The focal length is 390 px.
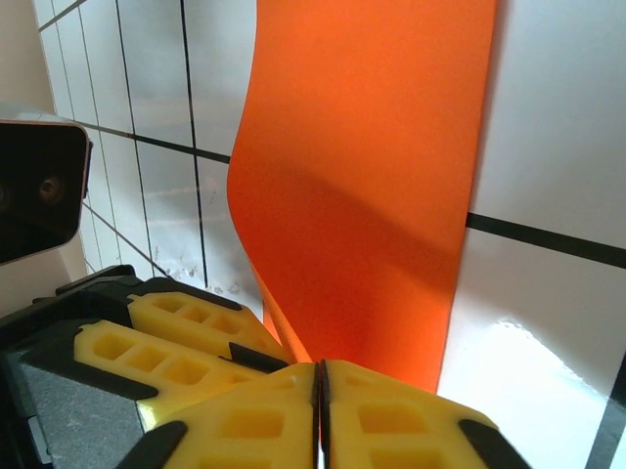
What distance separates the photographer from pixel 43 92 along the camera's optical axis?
1.658 ft

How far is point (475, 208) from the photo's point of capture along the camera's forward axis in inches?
3.86

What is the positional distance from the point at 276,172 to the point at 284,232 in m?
0.024

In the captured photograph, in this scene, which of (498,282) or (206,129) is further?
(206,129)

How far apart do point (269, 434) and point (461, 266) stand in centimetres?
6.6

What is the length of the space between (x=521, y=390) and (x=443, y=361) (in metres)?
0.023

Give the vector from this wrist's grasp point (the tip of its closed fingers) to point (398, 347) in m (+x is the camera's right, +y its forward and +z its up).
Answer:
(0.026, 0.034, -0.001)

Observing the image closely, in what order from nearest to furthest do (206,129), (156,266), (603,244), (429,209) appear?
(603,244)
(429,209)
(206,129)
(156,266)

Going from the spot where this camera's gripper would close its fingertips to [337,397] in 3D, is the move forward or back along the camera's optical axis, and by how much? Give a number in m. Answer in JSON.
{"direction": "back", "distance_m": 0.021}

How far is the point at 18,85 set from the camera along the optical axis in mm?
490

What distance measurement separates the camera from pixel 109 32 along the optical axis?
0.909 feet

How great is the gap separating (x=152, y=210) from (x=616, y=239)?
27.9 cm

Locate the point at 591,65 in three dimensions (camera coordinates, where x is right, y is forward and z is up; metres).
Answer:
(0.054, 0.074, 0.033)

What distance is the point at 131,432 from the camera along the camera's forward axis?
9.3 cm

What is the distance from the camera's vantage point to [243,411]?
0.233 ft

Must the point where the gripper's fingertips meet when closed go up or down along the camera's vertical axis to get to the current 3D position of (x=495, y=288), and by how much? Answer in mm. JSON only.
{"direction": "up", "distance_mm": 22}

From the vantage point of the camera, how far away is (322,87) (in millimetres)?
128

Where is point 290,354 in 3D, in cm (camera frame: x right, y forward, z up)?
(-0.7, 12.6, -3.8)

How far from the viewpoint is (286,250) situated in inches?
6.29

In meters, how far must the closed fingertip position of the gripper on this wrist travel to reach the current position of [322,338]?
0.055

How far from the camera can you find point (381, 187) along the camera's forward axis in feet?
0.388

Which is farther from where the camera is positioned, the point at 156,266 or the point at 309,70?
the point at 156,266

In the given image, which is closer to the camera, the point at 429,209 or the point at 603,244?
the point at 603,244

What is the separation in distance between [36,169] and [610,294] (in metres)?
0.152

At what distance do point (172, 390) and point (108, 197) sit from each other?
1.121ft

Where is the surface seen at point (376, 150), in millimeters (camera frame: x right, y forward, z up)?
(19, 117, 27)

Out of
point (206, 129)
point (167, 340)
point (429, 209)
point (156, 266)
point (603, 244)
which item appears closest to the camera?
point (603, 244)
